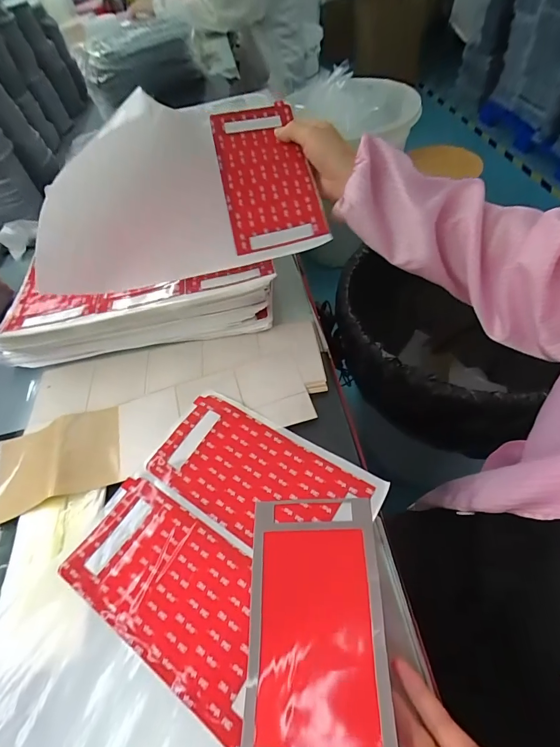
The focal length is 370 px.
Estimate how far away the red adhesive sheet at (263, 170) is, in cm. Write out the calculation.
Edge pixels: (254, 108), (285, 255)
Real size ≈ 17.0 cm
Apparent size = √((285 − 254)² + (255 − 108)²) = 150 px
Depth = focal length × real size ÷ apparent size = 370 × 17.0 ÷ 150 = 41.9 cm
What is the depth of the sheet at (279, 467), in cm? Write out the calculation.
Edge pixels: (186, 416), (377, 513)
Real size ≈ 20.1 cm
Apparent size = √((377 − 186)² + (513 − 416)²) = 214 px
Depth = focal length × real size ÷ apparent size = 370 × 20.1 ÷ 214 = 34.8 cm
